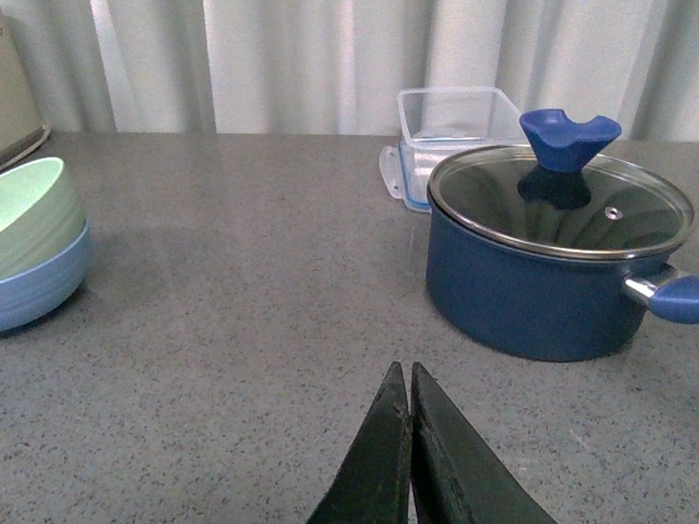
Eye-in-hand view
Prompt: Which of these two is further from the camera: the spot at (186, 334), the dark navy pot at (546, 262)?
(A) the spot at (186, 334)
(B) the dark navy pot at (546, 262)
Response: A

Prompt: I'd like to know the distance between the spot at (186, 334) and the dark navy pot at (546, 262).
(A) 0.142 m
(B) 0.083 m
(C) 0.241 m
Response: C

Prompt: Work out which of the spot at (287, 469) and the spot at (607, 362) is closer to the camera.
(A) the spot at (607, 362)
(B) the spot at (287, 469)
Response: B

Prompt: What is the distance between the camera and the spot at (464, 266)?
(A) 0.196 m
(B) 0.121 m
(C) 0.318 m
Response: C

Prompt: What's the z-distance of the spot at (697, 463) from the camera?
(A) 0.163 m
(B) 0.412 m
(C) 0.259 m
Response: C

Prompt: Out of the spot at (236, 206) and the spot at (50, 237), which one is the farther away?
(A) the spot at (50, 237)
(B) the spot at (236, 206)
Response: B

